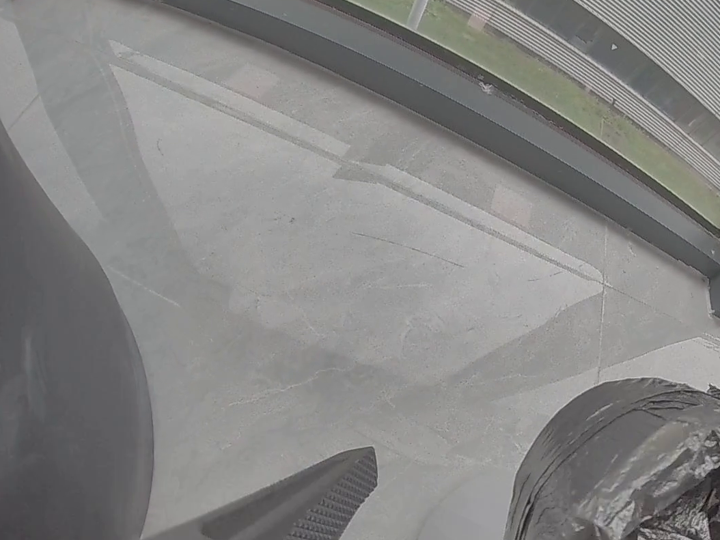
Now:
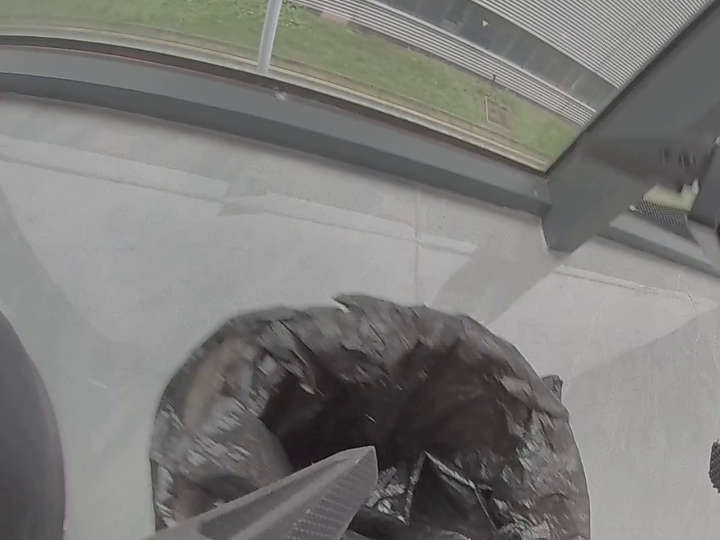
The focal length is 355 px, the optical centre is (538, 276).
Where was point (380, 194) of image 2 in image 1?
[570, 221]
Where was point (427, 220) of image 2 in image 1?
[612, 261]
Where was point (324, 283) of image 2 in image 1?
[511, 313]
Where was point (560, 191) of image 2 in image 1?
out of view
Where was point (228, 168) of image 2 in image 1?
[417, 153]
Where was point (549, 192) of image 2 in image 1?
out of view
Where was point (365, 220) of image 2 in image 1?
[556, 248]
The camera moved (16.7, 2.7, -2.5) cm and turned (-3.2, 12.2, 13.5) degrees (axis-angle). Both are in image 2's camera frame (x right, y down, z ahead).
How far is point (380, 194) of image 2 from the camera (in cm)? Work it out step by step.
In image 1: (570, 221)
Lens distortion: too large to triangulate
Depth by eye ~ 52.6 cm
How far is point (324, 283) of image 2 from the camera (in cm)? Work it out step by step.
In image 1: (511, 313)
Lens distortion: too large to triangulate
Depth by eye ~ 40.8 cm
